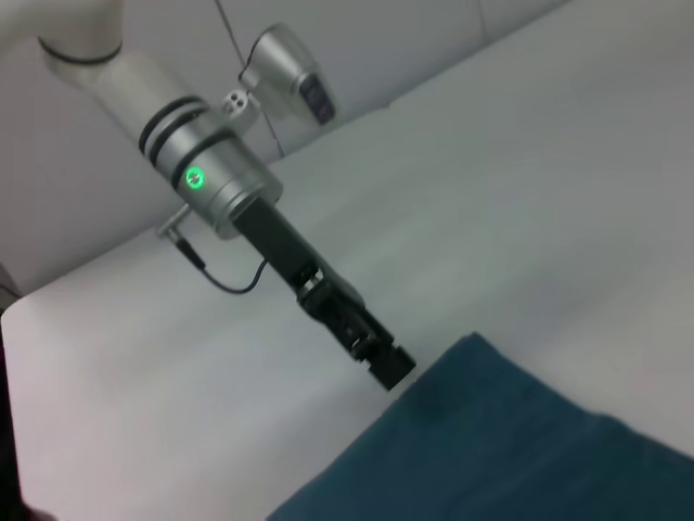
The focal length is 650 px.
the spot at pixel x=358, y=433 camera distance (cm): 45
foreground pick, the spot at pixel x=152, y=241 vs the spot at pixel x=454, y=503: spot at pixel x=454, y=503
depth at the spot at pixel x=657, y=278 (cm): 47
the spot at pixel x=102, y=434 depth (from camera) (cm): 54
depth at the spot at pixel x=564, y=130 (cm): 72
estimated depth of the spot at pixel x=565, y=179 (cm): 63
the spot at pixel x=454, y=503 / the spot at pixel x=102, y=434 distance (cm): 31
